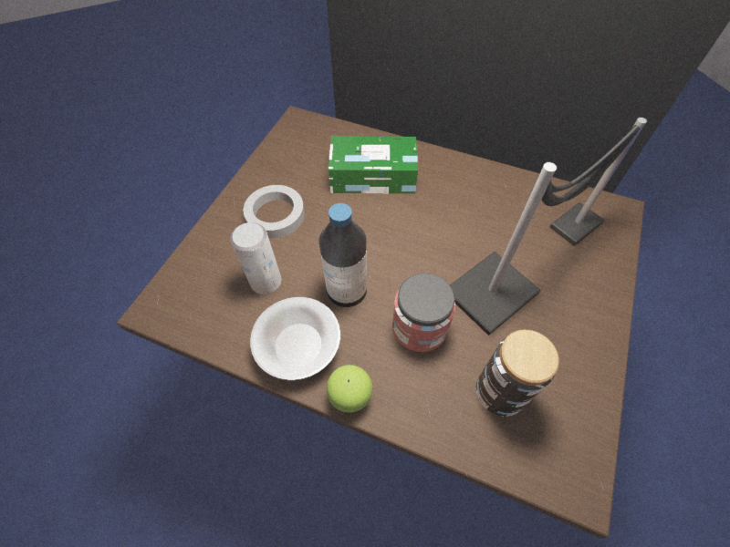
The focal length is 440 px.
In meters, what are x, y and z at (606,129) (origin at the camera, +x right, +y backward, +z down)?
(0.556, -1.007, -0.331)

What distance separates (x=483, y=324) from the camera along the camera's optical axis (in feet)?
2.259

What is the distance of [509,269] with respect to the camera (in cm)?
74.3

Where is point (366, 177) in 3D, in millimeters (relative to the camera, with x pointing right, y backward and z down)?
(3, -821, -181)

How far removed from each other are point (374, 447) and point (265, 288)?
973 mm

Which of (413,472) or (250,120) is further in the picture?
(250,120)

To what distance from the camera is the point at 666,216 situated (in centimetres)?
201.1

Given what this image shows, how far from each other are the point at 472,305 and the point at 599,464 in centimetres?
27.7

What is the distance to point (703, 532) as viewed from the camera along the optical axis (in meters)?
1.342

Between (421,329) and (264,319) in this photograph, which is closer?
(421,329)

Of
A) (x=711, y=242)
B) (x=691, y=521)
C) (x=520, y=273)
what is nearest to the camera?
(x=520, y=273)

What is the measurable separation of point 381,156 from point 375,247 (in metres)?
0.178

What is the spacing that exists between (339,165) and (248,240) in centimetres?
26.5

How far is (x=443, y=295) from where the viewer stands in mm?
616

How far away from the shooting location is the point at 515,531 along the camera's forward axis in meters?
1.349

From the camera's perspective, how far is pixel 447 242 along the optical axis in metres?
0.793

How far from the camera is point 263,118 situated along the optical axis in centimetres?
240.9

